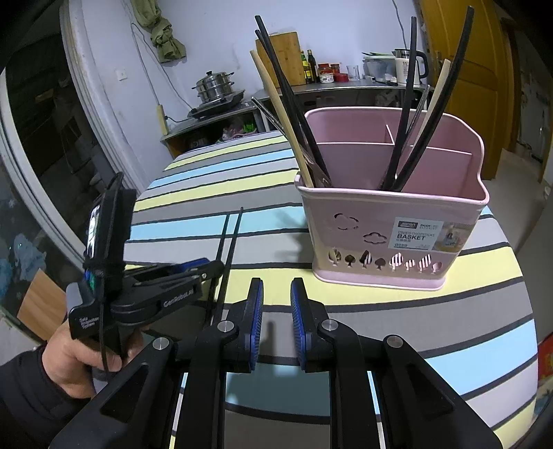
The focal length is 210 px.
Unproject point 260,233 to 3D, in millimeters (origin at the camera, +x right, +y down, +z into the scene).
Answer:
(-18, 3, 275)

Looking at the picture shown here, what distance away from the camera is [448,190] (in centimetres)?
13.2

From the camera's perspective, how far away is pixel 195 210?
36.4 centimetres

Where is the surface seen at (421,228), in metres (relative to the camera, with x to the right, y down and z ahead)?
(0.102, -0.002, 0.122)

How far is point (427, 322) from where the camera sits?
14.0 centimetres

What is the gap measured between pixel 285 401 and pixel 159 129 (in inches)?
61.93

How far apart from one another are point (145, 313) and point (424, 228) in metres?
0.20

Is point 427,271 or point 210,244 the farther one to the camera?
point 210,244

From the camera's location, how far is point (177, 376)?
61 mm

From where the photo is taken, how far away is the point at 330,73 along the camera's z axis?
3.600 feet

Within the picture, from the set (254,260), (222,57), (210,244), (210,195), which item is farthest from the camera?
(222,57)

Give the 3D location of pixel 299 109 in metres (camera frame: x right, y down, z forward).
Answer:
(0.019, -0.091, 0.139)

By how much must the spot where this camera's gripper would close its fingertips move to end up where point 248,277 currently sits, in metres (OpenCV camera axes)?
(-0.030, 0.014, 0.102)

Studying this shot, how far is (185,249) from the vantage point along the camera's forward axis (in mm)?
295

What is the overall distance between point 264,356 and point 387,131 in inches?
8.96

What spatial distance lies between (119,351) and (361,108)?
0.29 metres

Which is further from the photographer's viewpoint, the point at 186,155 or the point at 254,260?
the point at 186,155

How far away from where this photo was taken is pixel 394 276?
17.1 cm

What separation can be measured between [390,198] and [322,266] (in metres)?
0.10

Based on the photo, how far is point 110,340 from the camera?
10.6cm

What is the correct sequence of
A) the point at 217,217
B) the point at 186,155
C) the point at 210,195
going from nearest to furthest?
1. the point at 217,217
2. the point at 210,195
3. the point at 186,155

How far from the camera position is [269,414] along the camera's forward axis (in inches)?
4.88

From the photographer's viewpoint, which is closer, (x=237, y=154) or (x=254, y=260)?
(x=254, y=260)

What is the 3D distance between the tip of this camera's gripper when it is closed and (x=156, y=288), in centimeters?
8.8

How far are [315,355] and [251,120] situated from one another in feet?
4.34

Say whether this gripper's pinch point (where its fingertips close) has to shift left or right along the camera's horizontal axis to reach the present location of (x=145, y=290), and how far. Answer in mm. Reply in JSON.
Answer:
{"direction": "left", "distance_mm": 94}

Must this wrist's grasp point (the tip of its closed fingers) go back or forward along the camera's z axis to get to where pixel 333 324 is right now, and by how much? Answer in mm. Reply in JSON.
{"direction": "back", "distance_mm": 52}
